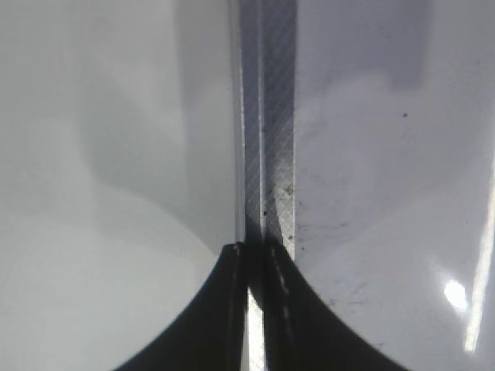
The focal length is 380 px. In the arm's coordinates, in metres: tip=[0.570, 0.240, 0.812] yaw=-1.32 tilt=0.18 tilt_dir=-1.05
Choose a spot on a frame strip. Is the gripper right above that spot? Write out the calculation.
Frame strip: pixel (255, 249)
Spot straight below the gripper: (248, 259)
Offset right in the picture ≈ 0.001 m
Offset up in the picture ≈ 0.008 m
Picture right, in the arm's axes = (cos(yaw), sin(yaw)) = (cos(-1.32), sin(-1.32)) = (0.248, -0.969)
Picture up, in the arm's axes = (-sin(yaw), cos(yaw)) = (0.969, 0.248)
Move = offset right · picture right + offset up · picture up = 0.001 · (0.248, -0.969) + 0.008 · (0.969, 0.248) = (0.008, 0.001) m
Target = tip + move = (0.570, 0.240) + (0.008, 0.001) = (0.578, 0.241) m
Distance to move = √(0.008² + 0.001²) = 0.008 m
Lined up (within 0.02 m)? 0.008 < 0.02, so yes
